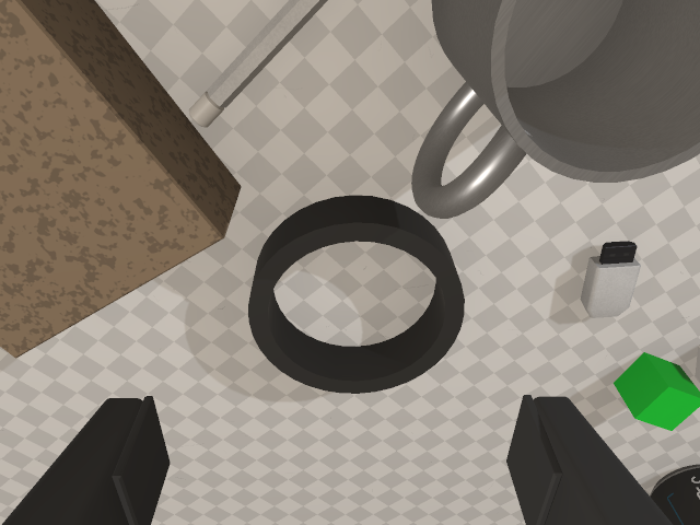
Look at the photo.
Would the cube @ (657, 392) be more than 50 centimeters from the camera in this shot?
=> No.
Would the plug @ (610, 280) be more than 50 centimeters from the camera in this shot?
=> No.
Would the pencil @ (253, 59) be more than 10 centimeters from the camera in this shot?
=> Yes.
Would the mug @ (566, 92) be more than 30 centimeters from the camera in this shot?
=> No.
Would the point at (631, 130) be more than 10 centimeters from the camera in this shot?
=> Yes.
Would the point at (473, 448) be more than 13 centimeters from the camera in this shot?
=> Yes.
